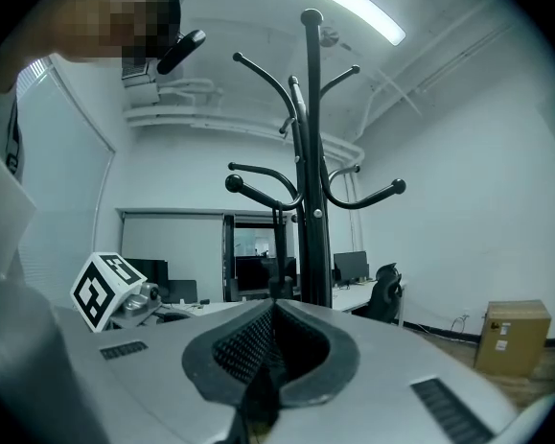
How do pixel (390,139) and pixel (183,245) compare, which is closer to the camera? Answer in a sentence.
Answer: It's pixel (183,245).
Along the viewing direction, how far away is pixel (184,210)? Tell me briefly.
Answer: Somewhere near 1.58 metres.
what depth is pixel (358,309) at
Answer in a sentence.
Answer: It's roughly 1.35 metres from the lens.
Could you estimate how far pixel (205,248) is from the camera? Answer in a sentence.
Answer: It's about 1.67 metres away.
Work out how far pixel (161,176) is from the camera's viewpoint. Tell me briefly.
Answer: Somewhere near 1.50 metres.
I'd like to know the distance between pixel (390,139) and pixel (358,309). Tell me briefly.
Answer: Close to 2.63 metres.
Give me the direct distance from pixel (205,248) to pixel (161,176). Answer in a sentence.
Answer: It's about 1.10 metres.
